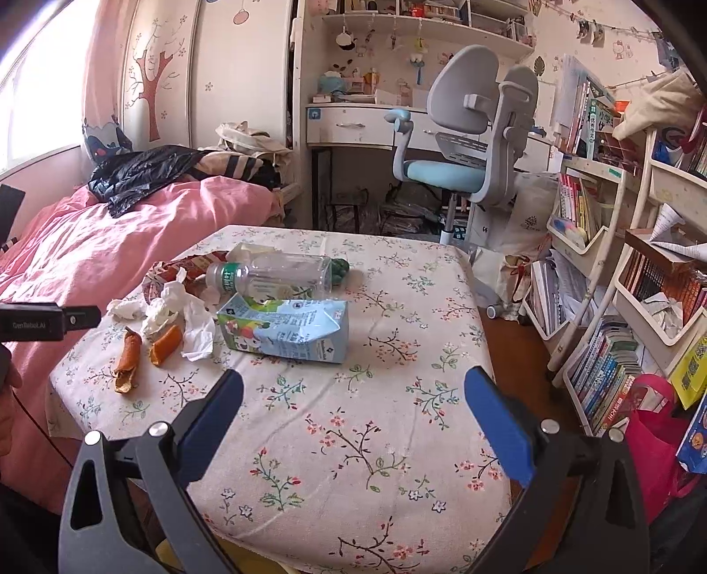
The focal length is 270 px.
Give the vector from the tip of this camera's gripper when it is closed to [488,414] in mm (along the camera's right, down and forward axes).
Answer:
(49, 8, -44)

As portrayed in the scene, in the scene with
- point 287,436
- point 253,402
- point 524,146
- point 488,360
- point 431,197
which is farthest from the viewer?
point 431,197

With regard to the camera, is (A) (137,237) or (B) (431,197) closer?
(A) (137,237)

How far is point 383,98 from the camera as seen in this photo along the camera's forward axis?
40.23 inches

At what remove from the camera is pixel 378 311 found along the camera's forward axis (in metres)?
0.318

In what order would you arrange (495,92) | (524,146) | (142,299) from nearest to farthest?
(142,299) < (495,92) < (524,146)

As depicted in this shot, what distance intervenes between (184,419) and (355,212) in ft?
4.934

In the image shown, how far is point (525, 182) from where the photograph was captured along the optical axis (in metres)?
0.746

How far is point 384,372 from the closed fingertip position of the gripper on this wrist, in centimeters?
11.6

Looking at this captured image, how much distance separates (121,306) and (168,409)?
187mm

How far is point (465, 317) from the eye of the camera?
30.6 cm

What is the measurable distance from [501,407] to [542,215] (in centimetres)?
98.1

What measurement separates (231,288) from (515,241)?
956mm

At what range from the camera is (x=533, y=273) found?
80.3 cm

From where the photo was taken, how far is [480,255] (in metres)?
0.972

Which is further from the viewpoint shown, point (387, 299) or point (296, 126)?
point (296, 126)

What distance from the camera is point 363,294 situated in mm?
349

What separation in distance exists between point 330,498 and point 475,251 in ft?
3.365

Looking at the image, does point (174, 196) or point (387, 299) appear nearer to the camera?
point (387, 299)

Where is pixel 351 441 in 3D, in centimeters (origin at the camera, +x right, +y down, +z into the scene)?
(-0.1, 10.6, 17.8)

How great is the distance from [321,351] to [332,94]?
132.2 cm

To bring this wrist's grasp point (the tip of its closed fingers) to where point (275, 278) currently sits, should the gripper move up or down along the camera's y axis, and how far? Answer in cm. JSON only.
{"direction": "up", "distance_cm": 5.6}

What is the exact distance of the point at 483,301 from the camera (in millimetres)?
1019

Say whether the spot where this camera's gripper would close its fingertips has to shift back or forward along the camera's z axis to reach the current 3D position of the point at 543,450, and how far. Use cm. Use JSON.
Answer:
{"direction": "back", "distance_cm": 7.6}

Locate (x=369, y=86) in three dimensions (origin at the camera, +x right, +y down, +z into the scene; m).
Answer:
(0.100, -1.266, 1.279)

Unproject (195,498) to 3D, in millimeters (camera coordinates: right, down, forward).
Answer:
(-106, 137, 122)

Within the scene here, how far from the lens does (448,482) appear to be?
0.144m
